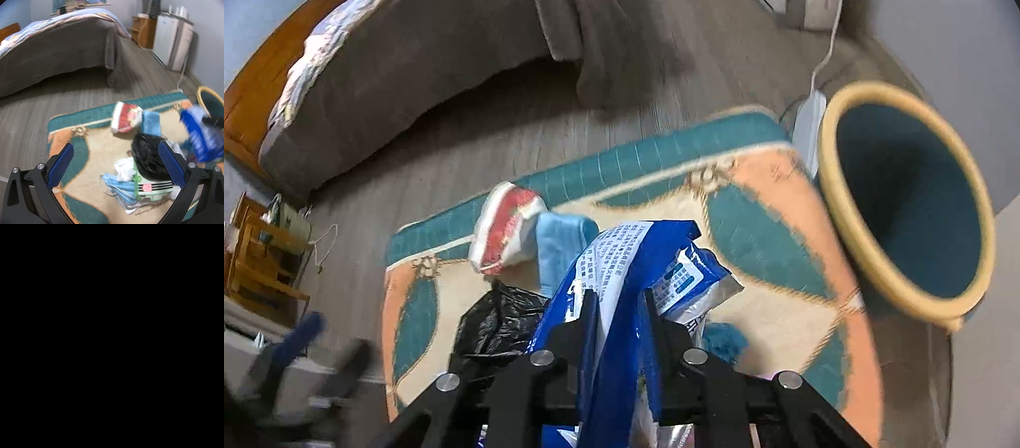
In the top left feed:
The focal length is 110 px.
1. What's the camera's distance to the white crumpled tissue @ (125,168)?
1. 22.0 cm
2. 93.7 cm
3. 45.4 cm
1.
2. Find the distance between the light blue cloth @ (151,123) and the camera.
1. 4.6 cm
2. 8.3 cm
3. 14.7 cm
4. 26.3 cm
4.
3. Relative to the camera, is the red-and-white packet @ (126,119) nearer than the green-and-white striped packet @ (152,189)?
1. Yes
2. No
2.
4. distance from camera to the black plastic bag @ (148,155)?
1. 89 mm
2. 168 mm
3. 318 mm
2.
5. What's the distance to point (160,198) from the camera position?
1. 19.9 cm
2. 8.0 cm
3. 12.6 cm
3.
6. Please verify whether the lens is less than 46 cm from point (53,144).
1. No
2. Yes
2.
